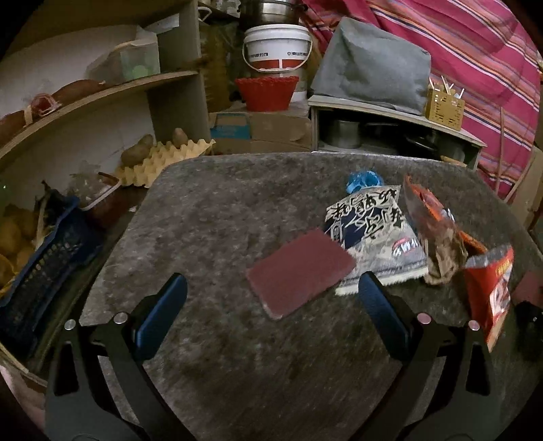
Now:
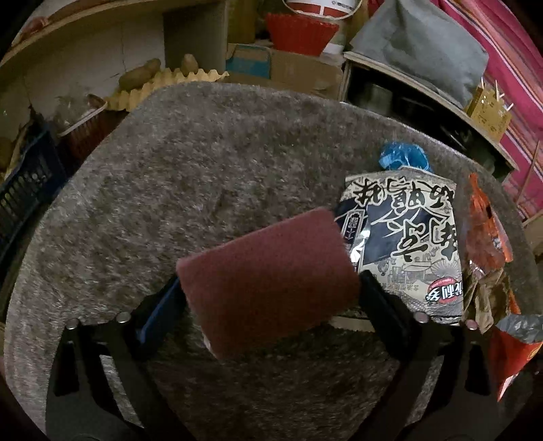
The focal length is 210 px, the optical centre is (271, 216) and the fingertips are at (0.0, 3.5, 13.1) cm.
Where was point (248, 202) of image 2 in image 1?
[267, 237]
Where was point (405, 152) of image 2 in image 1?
[362, 178]
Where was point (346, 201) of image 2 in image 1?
[328, 220]
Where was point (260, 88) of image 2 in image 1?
[251, 155]
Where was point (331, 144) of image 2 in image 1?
[312, 187]
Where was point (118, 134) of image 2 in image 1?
[150, 206]
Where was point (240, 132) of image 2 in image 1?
[248, 194]
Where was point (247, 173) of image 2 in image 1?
[261, 220]
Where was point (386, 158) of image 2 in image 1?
[350, 186]
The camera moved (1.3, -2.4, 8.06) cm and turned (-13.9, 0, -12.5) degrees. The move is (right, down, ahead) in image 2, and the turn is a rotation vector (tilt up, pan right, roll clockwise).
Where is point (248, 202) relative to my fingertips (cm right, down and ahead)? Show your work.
Match in image 1: (267, 237)
Lens distortion: small
Corrected for the turn = (267, 237) rotated by (13.9, 0, 12.5) degrees = (268, 185)
Parallax in x = 268 - 248 = 20 px
Pixels from centre = 268 - 271 = -3 px
Depth = (focal length × move right - pixels from centre × move ahead) / parallax = (210 × 1.3 - (-3) × 8.06) / 20 = (273 - (-24.18)) / 20 = 297.18 / 20 = 14.9 cm
Right of the camera = (x - centre x) × depth / focal length = (248 - 271) × 14.9 / 210 = -1.6 cm
Down from the camera = (y - centre y) × depth / focal length = (202 - 216) × 14.9 / 210 = -1.0 cm
From the fingertips = (right, down, depth) - fingertips = (-1.6, -1.0, 14.9) - (0.0, 3.5, 13.1) = (-1.6, -4.5, 1.8) cm
Between the fingers? no
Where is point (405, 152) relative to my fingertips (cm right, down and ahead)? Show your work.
Match in image 1: (362, 178)
Lens distortion: too large to triangulate
Depth by eye ≈ 14.7 cm
Right of the camera ≈ 11.4 cm
Down from the camera ≈ -5.5 cm
From the fingertips = (right, down, depth) - fingertips = (11.4, -5.5, 14.7) - (0.0, 3.5, 13.1) = (11.4, -9.0, 1.6) cm
Between the fingers? no
